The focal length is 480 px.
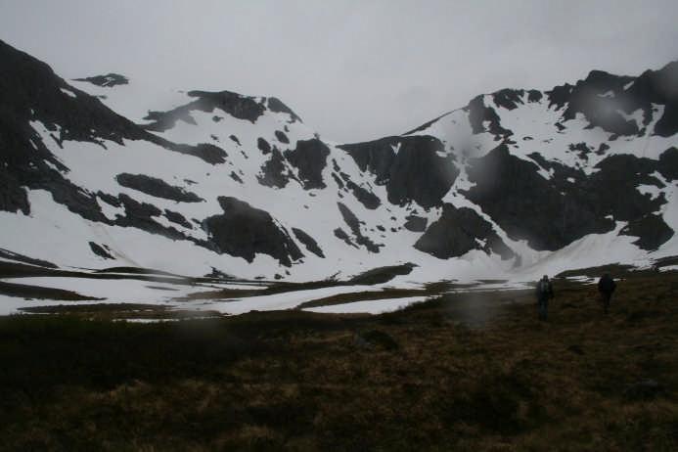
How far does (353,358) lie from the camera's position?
18.3 m

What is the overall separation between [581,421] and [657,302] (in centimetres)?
1937

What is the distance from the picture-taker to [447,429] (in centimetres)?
1173

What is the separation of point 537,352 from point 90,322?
17310 mm

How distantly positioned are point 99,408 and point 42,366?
2.94 metres

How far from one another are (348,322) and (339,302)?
19.1 m

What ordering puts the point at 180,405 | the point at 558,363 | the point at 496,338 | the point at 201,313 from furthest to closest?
the point at 201,313
the point at 496,338
the point at 558,363
the point at 180,405

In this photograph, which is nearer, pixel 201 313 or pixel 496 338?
pixel 496 338

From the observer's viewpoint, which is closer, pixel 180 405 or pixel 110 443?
pixel 110 443

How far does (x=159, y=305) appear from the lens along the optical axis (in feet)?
157

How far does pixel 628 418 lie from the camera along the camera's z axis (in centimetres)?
1191

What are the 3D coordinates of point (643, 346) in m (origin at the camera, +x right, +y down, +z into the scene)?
(11.59, 4.60, 18.34)

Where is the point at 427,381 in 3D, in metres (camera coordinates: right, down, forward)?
(2.77, 4.87, 15.13)

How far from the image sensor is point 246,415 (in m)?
11.9

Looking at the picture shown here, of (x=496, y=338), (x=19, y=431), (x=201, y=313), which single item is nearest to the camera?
(x=19, y=431)

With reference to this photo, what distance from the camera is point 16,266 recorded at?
62.6 metres

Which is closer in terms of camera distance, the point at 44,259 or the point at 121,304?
the point at 121,304

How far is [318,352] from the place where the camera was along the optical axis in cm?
1961

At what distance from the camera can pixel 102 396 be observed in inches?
463

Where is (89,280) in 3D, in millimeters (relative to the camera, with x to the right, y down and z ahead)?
(-30246, 6583, 58375)

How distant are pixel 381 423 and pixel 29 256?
79.3m

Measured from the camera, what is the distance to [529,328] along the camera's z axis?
24.5m

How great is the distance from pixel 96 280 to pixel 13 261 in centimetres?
1749
